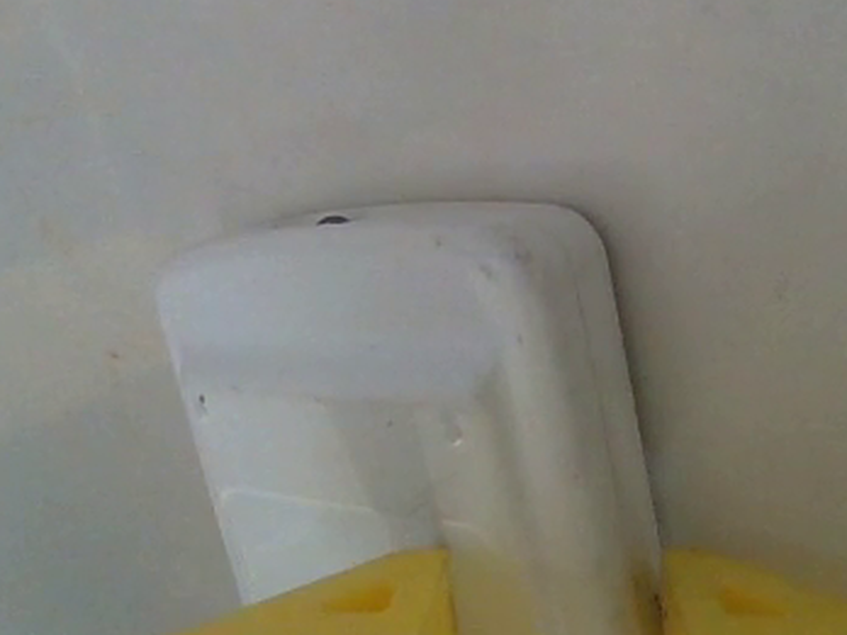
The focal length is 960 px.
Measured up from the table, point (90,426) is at 0cm.
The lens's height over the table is 7cm.
